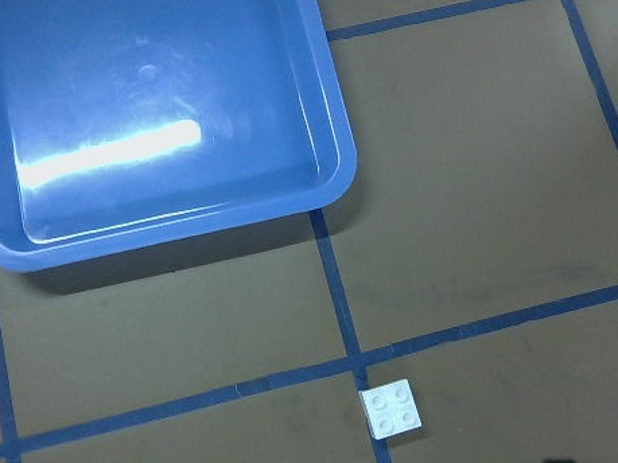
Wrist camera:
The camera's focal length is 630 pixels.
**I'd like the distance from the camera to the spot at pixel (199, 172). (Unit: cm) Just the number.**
45.8

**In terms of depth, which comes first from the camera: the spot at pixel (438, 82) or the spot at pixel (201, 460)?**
spot at pixel (201, 460)

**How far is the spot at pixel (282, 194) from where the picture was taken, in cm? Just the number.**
43.8

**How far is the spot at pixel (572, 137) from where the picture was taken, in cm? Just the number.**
47.3

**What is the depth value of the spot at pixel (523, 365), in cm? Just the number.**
43.4

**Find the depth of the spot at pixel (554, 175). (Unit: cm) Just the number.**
46.6

